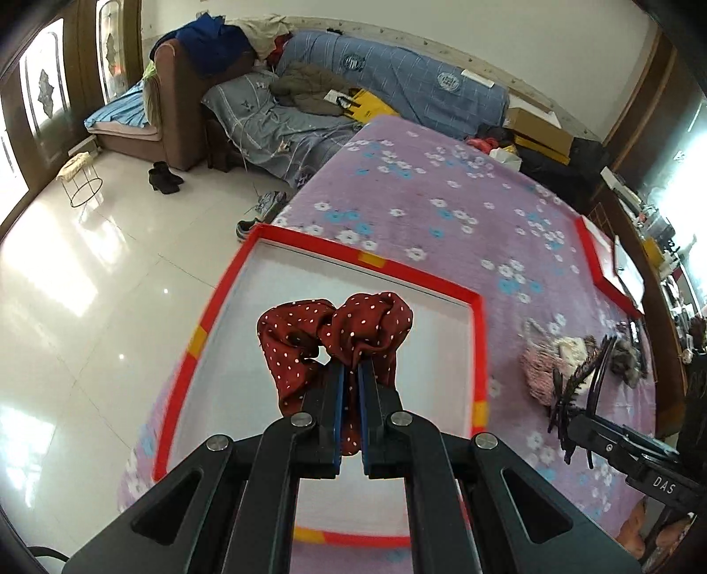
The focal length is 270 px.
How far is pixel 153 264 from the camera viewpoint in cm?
107.5

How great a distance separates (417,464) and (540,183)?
1.428 metres

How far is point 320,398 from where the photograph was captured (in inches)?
3.73

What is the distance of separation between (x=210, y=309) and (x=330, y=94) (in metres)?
1.543

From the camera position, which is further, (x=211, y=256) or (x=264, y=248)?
(x=211, y=256)

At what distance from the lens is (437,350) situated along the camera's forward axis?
26.8cm

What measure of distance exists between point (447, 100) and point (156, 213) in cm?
178.5

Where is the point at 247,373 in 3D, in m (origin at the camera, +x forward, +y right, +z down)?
(0.212, -0.089, 0.067)

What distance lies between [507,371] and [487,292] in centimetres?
10.8

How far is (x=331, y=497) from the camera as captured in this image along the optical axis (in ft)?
0.579

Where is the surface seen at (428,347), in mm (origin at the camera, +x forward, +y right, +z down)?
(268, 78, 54)

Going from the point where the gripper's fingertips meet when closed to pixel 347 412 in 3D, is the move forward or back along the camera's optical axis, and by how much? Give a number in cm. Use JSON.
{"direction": "back", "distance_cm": 2.2}

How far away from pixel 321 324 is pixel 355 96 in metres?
1.568

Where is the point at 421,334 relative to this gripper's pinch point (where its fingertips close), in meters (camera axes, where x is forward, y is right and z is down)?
(0.143, 0.072, 0.006)

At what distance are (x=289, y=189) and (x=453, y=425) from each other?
148.8 cm

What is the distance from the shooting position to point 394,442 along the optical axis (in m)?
0.074

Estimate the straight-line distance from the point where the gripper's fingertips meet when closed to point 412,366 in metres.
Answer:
0.140

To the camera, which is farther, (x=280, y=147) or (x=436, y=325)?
(x=280, y=147)

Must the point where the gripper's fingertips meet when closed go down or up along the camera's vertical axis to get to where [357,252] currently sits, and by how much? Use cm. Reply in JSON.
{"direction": "up", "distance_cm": 7.9}

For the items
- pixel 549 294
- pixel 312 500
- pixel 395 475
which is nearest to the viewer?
pixel 395 475

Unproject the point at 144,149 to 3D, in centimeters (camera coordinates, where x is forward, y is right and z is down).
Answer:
(132.0, -149.8, -105.0)

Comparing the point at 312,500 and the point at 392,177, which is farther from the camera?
the point at 392,177

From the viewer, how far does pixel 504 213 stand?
1.471 ft

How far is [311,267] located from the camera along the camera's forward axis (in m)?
0.280

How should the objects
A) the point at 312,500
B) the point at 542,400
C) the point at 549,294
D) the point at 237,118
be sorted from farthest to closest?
the point at 237,118
the point at 549,294
the point at 542,400
the point at 312,500

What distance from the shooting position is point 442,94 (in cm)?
115.4

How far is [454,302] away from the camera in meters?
0.303
